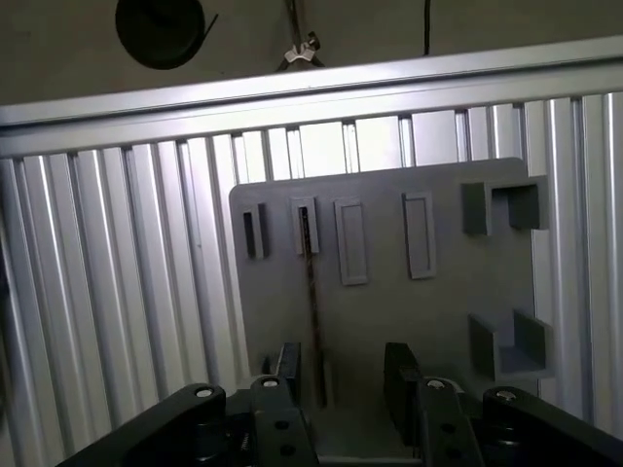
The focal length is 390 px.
[INFO] the grey fixture plate at (x=410, y=320) z-depth (centimetres): 27.1
[INFO] far object the surface at (x=118, y=128) vs the surface at (x=215, y=398): surface at (x=118, y=128)
[INFO] the surface at (x=429, y=47) observed depth (centimetres): 94.8
[INFO] the surface at (x=603, y=39) camera distance (centimetres): 25.8
[INFO] viewer distance to the surface at (x=341, y=311) (centimetres): 27.1
